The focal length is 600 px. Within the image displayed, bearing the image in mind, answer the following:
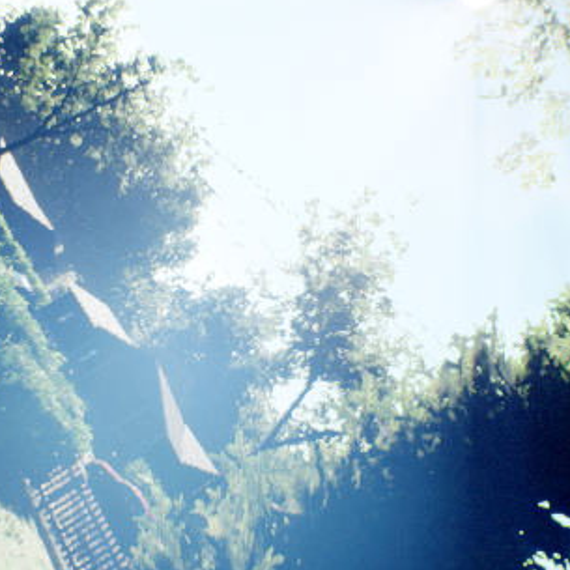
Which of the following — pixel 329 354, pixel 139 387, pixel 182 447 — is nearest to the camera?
pixel 329 354

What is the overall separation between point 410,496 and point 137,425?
37.8 meters

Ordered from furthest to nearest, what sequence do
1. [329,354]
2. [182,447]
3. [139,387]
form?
[182,447], [139,387], [329,354]

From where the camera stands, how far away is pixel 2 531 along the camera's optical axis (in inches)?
388

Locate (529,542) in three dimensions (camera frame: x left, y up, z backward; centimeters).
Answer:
(-459, -498, -1194)

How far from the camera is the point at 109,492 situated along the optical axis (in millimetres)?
24802

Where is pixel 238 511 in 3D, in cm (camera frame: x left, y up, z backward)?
(82, -377, -974)

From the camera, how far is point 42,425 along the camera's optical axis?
479 inches

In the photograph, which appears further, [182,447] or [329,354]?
[182,447]

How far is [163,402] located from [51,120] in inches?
1098

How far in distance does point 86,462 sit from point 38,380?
1808cm

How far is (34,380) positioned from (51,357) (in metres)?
3.54

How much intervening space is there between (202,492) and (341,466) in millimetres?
21623

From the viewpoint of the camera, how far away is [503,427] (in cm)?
1155

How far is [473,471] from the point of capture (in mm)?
10712

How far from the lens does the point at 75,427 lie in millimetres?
13004

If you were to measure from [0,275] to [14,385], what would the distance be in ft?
19.8

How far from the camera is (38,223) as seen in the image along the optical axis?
68139 mm

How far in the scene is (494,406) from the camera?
39.2ft

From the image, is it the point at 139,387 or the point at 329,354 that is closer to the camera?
the point at 329,354

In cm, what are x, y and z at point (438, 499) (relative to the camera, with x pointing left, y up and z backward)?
(-246, -358, -1012)

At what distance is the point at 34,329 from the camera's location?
14.9m
